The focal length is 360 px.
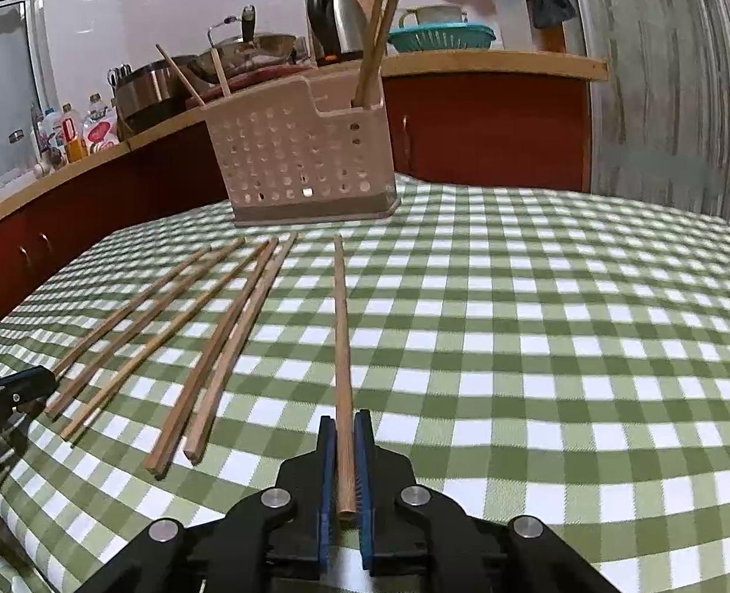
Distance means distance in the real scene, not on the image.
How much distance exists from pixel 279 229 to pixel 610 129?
1.39 m

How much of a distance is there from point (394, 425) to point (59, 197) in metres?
0.94

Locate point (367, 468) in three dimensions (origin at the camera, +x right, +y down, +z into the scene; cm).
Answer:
(0.1, 4.3, 8.4)

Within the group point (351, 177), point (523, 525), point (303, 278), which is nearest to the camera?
point (523, 525)

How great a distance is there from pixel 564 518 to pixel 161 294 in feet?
1.04

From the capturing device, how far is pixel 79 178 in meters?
0.67

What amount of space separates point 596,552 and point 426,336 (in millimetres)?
129

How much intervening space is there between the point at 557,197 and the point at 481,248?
0.559 feet

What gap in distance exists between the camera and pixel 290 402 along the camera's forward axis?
0.15 metres

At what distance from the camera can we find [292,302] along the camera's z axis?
228 mm

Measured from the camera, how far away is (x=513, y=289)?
0.678 ft

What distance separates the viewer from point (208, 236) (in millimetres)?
390

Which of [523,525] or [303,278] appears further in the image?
[303,278]

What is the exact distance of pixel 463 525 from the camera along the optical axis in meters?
0.06

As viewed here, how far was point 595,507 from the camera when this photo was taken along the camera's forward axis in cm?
8.7

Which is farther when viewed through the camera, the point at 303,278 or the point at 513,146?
the point at 513,146

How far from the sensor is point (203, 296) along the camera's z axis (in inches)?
9.73

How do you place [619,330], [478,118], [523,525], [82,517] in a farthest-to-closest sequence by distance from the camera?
[478,118] → [619,330] → [82,517] → [523,525]

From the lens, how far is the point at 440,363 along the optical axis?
16.3cm

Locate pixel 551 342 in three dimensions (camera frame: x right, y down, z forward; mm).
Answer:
(93, 21, 163)

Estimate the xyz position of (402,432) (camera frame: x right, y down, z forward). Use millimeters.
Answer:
(15, 52, 132)

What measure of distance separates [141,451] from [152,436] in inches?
0.41

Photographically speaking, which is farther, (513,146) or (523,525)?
(513,146)
